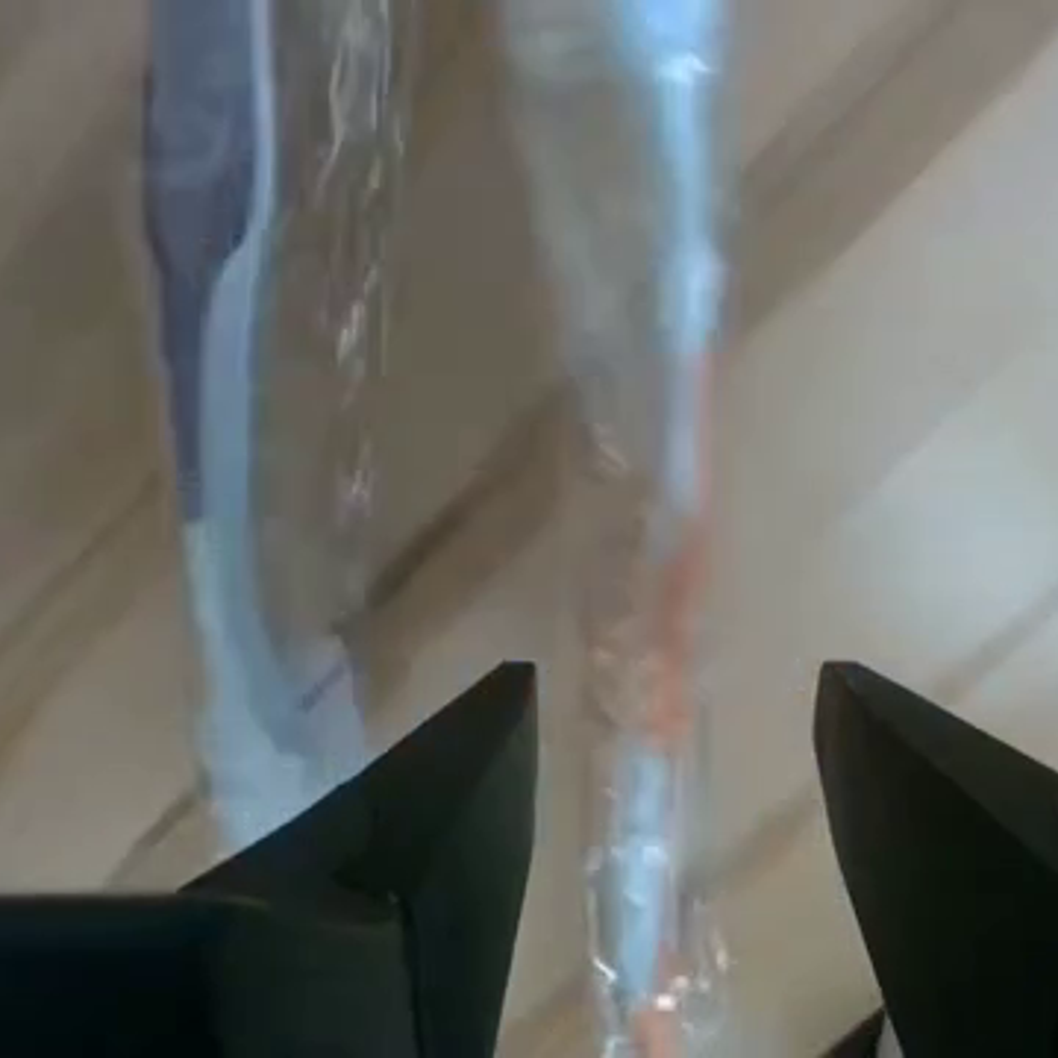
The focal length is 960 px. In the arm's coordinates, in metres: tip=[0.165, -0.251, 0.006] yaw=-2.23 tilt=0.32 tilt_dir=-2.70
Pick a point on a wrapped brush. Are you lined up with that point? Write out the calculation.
Wrapped brush: pixel (630, 504)
Where the gripper would land: (642, 619)
Gap right in the image: about -0.001 m
Gap up in the image: about 0.017 m
Image right, in the arm's axes = (cos(yaw), sin(yaw)) = (cos(-2.23), sin(-2.23)) = (-0.612, -0.790)
Image up, in the arm's axes = (-sin(yaw), cos(yaw)) = (0.790, -0.612)
Move = gap right * image right + gap up * image up = -0.001 * (-0.612, -0.790) + 0.017 * (0.790, -0.612) = (0.014, -0.010) m
Goal = tip + move = (0.165, -0.251) + (0.014, -0.010) = (0.179, -0.261) m
Distance to move = sqrt(0.014^2 + (-0.010)^2) = 0.017 m
Lined up (within 0.02 m)? 0.017 < 0.02, so yes
